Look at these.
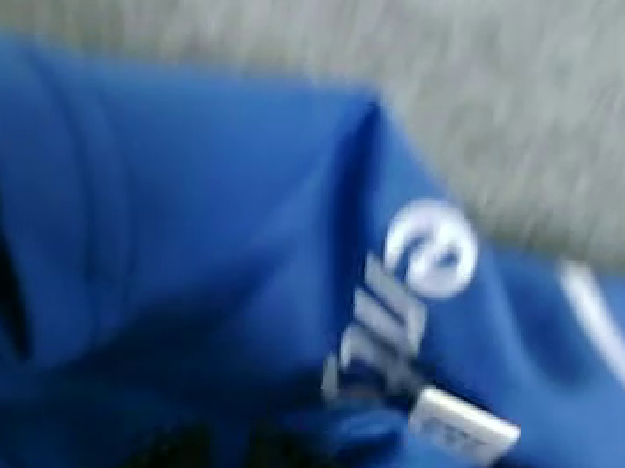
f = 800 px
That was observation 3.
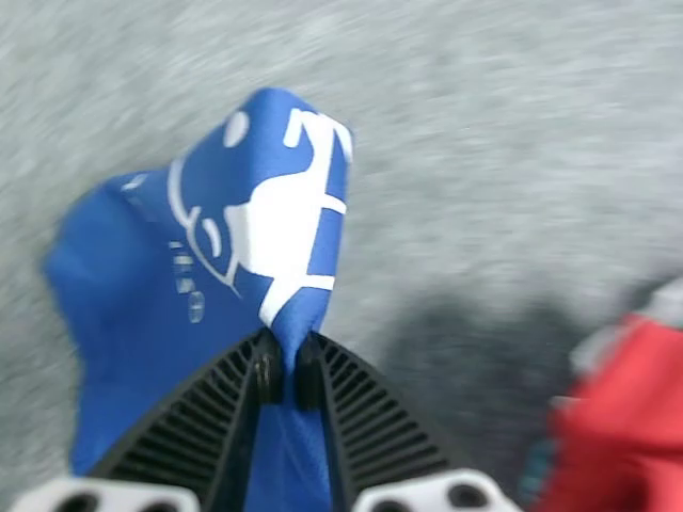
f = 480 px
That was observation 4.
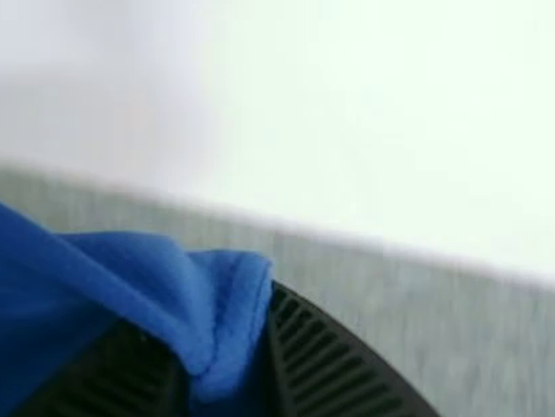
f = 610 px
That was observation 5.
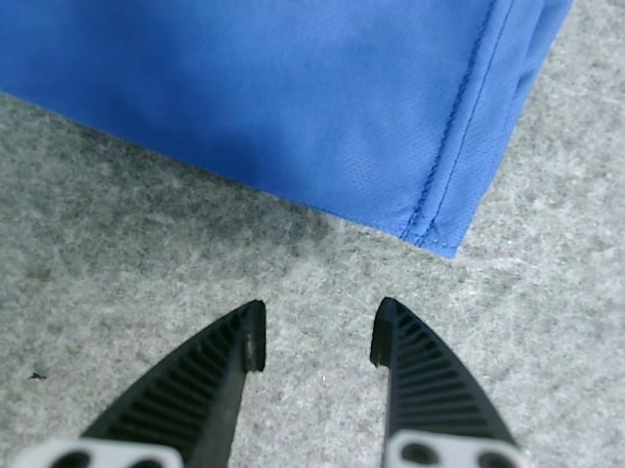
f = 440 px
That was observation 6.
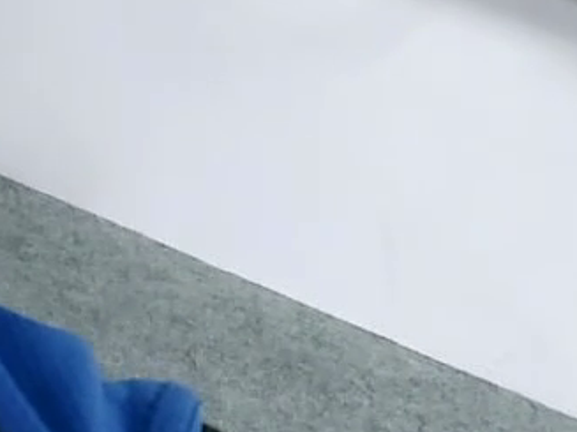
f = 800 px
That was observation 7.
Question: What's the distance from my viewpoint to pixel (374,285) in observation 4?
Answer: approximately 251 mm

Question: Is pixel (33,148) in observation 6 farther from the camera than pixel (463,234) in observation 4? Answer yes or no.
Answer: no

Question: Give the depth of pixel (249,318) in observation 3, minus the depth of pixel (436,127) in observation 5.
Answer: -190 mm

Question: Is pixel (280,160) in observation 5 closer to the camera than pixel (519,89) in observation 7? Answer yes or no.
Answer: yes

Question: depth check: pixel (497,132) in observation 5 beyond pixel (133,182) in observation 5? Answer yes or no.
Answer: no

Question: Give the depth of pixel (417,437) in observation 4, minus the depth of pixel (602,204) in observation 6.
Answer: -70 mm

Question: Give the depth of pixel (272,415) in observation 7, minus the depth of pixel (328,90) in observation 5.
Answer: 96 mm

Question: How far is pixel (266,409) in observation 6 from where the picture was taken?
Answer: approximately 158 mm

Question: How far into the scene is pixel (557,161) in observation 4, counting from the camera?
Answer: approximately 253 mm

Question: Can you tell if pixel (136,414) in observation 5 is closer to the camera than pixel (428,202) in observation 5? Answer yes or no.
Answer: yes

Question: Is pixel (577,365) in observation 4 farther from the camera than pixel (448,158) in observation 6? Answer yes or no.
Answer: yes

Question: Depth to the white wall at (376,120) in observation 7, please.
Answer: approximately 485 mm

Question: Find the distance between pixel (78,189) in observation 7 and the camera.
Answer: approximately 546 mm

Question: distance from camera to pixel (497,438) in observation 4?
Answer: approximately 241 mm

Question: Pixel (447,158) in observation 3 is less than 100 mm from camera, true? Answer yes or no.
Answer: no

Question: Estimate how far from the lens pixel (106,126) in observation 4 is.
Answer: approximately 266 mm

